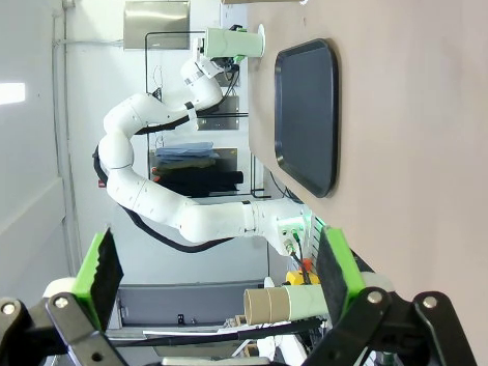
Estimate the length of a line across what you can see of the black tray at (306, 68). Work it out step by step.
Actual span ≈ 26.2 cm
Edge pixels: (306, 44), (306, 188)
Span in pixels = 188 − 44 = 144 px
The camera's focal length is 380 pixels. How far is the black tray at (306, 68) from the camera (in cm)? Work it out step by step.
Distance = focal length × actual span / span in pixels = 380 × 26.2 / 144 = 69.1 cm
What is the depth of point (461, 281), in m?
0.268
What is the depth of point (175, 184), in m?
4.319
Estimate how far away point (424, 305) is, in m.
0.087
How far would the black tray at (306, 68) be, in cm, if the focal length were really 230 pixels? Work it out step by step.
Distance = focal length × actual span / span in pixels = 230 × 26.2 / 144 = 41.8 cm
